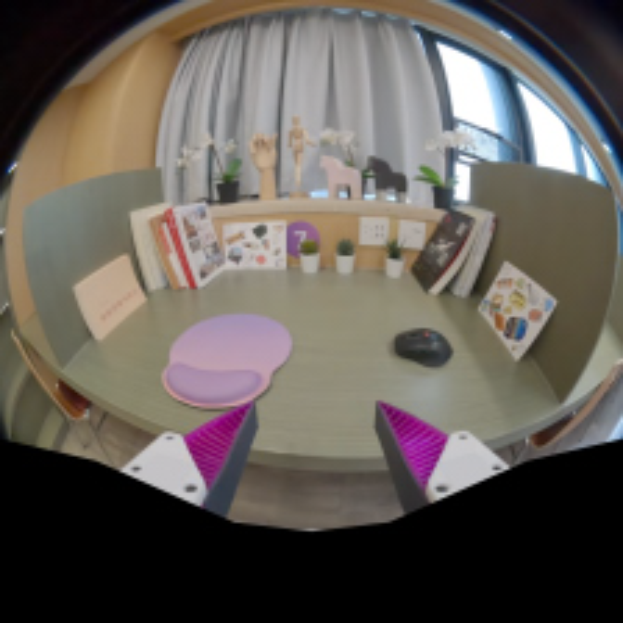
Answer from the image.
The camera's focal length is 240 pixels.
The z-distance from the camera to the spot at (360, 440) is 25.8 centimeters.
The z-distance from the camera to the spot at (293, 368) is 37.4 centimeters.
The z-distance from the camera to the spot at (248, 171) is 94.0 centimeters.
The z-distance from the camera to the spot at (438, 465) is 7.3 centimeters.
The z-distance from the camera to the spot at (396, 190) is 71.5 centimeters.
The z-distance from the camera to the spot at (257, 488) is 78.1 centimeters.
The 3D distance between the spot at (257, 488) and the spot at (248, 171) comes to 136.7 centimeters.
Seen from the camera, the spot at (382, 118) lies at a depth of 80.7 centimeters.
